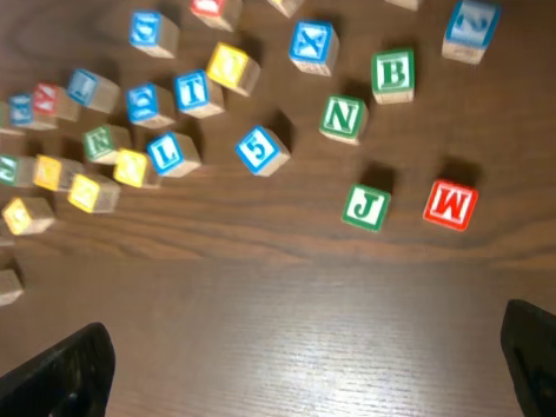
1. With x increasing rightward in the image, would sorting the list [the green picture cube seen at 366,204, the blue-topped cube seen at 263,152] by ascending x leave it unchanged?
no
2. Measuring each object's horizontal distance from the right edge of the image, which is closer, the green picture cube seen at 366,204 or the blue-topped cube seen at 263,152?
the green picture cube
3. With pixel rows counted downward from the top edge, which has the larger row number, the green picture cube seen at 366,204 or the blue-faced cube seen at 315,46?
the green picture cube
